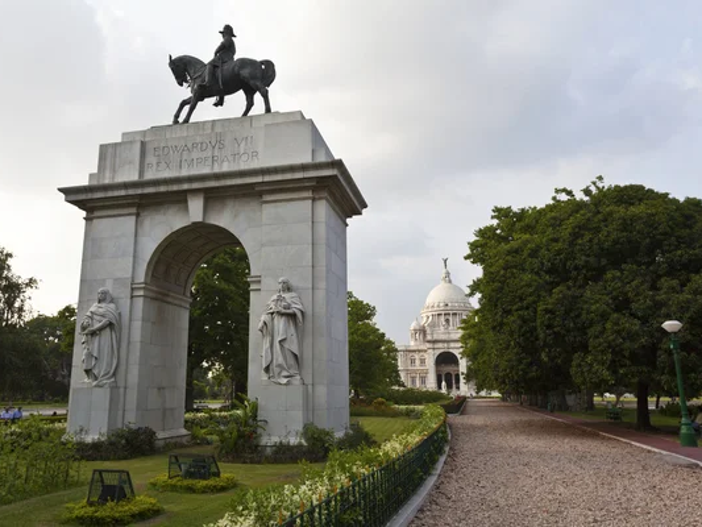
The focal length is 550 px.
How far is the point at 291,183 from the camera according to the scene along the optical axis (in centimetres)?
1472

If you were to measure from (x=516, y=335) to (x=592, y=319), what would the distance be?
3.69 m

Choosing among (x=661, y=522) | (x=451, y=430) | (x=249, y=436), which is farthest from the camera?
(x=451, y=430)

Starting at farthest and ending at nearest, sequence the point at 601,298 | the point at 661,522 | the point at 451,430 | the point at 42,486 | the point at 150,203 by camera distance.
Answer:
the point at 451,430 > the point at 601,298 > the point at 150,203 > the point at 42,486 > the point at 661,522

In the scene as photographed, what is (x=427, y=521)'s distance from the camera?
27.9 feet

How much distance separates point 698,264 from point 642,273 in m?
1.95

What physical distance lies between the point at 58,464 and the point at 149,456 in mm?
3886

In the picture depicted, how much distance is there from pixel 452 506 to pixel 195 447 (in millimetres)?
9624

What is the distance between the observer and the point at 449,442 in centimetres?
2021

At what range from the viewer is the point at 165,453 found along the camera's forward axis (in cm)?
1492

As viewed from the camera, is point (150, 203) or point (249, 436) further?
point (150, 203)

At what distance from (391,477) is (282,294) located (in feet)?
21.1

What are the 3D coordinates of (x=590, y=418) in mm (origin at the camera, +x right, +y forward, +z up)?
(14250, 33447, -9213)

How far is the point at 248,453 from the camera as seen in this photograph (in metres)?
13.0

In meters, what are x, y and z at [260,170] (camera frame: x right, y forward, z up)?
(-2.43, 14.70, 2.47)

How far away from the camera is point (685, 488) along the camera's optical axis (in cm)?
1121

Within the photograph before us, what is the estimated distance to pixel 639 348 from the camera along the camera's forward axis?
19546mm

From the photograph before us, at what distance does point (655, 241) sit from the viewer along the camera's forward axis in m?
21.3

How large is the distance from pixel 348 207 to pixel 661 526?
11017mm

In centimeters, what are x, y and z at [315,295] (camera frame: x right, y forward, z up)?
(-92, 1414, -82)

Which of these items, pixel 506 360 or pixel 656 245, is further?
pixel 506 360

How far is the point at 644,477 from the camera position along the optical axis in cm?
1236

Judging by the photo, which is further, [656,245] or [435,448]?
[656,245]
